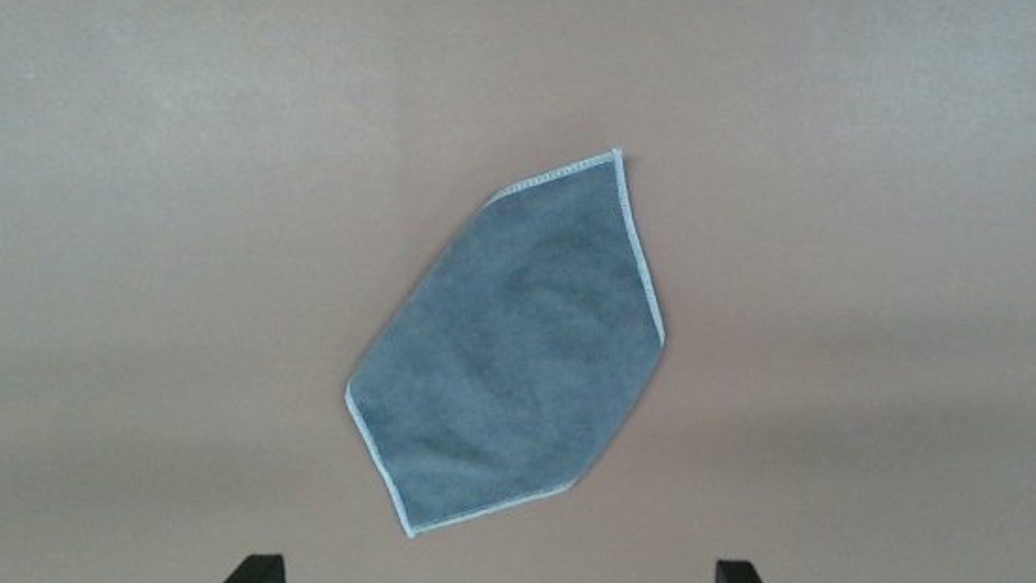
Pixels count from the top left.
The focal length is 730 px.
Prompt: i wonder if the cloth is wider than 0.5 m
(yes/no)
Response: no

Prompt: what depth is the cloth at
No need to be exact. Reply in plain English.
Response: The distance between the lens and the cloth is 0.55 m.

